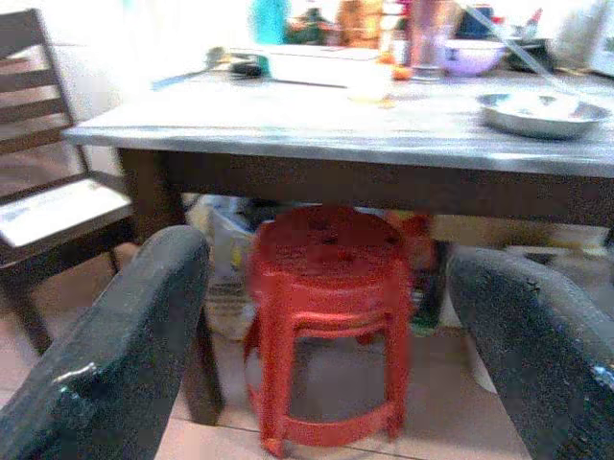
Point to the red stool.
(328,288)
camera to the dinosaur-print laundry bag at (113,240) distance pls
There isn't a dinosaur-print laundry bag in this view.
